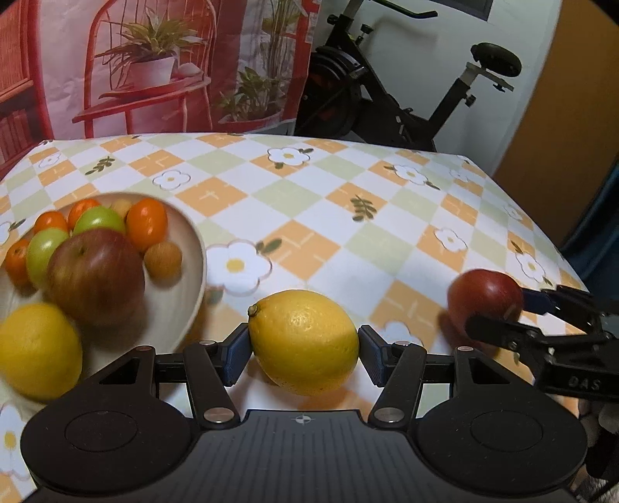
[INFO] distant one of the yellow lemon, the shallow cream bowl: the shallow cream bowl
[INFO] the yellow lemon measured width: 50 millimetres
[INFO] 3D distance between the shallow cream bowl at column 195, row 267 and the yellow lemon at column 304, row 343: 107 millimetres
